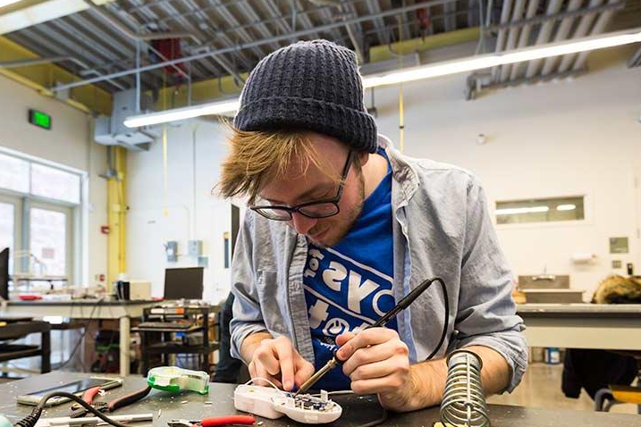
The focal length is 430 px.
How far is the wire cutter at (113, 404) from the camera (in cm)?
68.3
